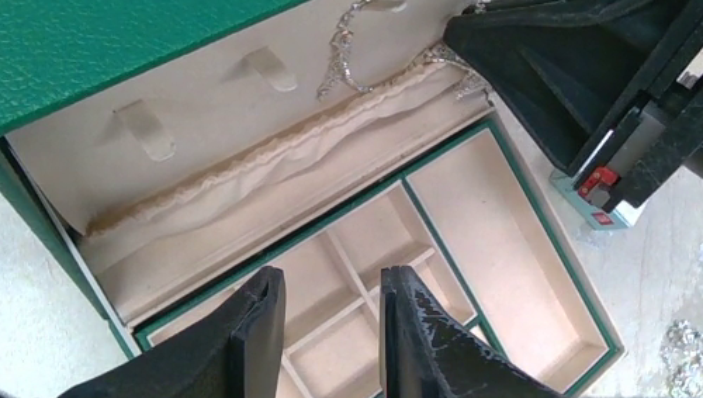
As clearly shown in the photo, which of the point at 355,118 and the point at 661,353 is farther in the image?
the point at 661,353

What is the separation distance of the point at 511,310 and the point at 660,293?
0.556 ft

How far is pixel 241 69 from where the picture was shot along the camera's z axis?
0.589 feet

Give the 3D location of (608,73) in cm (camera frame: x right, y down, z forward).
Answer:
(8.8, -4.3, 20.1)

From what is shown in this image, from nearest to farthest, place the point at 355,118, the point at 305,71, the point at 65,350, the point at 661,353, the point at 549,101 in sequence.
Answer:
the point at 305,71 < the point at 549,101 < the point at 355,118 < the point at 65,350 < the point at 661,353

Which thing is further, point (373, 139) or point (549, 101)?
point (373, 139)

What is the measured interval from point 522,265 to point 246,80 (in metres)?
0.223

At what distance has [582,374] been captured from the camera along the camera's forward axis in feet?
1.111

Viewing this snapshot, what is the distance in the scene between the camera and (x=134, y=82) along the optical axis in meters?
0.151

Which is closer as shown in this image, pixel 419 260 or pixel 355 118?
pixel 355 118

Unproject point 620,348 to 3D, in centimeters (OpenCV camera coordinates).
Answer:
(15.6, 8.6, 34.7)

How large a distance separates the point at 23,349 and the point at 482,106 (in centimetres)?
26.4

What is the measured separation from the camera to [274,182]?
28.0 cm

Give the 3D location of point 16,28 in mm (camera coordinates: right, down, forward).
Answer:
(-62, -32, 112)

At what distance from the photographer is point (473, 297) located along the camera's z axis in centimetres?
32.2

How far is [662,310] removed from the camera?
1.448 feet

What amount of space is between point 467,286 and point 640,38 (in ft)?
0.571

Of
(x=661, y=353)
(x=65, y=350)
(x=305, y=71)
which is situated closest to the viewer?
(x=305, y=71)

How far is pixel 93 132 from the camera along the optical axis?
161 mm

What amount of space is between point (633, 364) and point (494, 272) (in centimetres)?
16.2

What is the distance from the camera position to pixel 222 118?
0.204 metres

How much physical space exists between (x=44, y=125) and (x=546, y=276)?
29.0 cm

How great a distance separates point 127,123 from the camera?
16.3 cm
